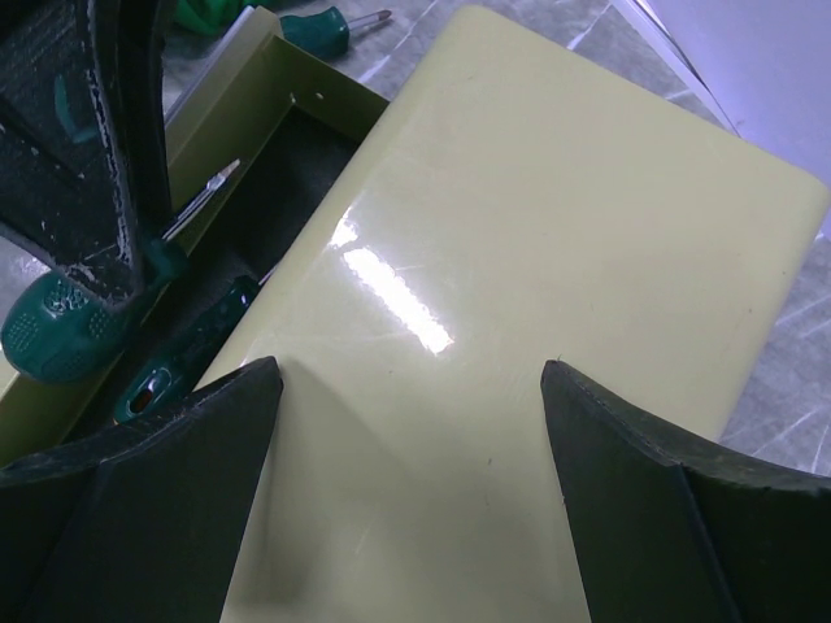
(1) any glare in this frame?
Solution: Yes, there's a bright white reflection on the glossy panel.
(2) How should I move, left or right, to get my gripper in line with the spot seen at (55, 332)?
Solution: Left.
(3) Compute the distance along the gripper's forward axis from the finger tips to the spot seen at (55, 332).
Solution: 1.2 centimeters.
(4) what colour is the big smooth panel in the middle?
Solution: pale yellow or cream
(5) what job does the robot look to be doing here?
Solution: handling tools around a box
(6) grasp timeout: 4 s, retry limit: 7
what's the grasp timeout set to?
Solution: The grasp timeout is set to 4 s.
